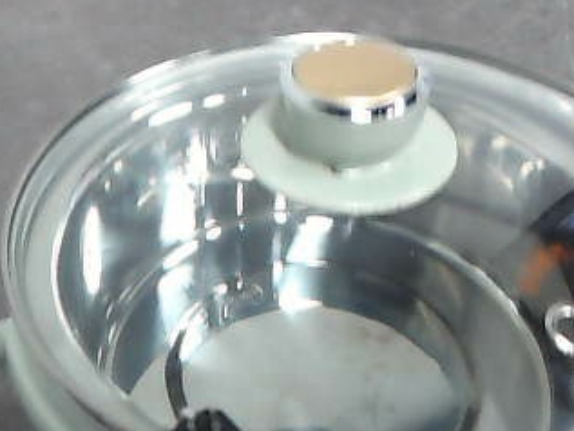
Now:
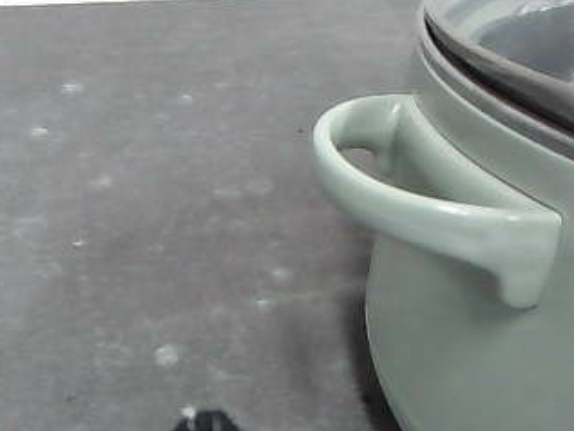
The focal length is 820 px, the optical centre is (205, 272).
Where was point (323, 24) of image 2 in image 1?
out of view
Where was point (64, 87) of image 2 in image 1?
out of view
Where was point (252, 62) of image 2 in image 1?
out of view
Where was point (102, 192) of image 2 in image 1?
out of view
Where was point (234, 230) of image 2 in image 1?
out of view
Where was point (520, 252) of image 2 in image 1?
out of view
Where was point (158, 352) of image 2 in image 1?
out of view
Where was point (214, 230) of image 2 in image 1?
out of view
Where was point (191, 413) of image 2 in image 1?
out of view
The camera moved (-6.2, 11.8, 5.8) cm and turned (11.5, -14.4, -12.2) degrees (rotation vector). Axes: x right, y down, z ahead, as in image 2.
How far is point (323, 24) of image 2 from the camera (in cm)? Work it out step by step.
Same point in image 1: out of view, so can't triangulate
Depth ≈ 67.0 cm
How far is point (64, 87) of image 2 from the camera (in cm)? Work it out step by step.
Same point in image 1: out of view, so can't triangulate
Depth ≈ 56.6 cm
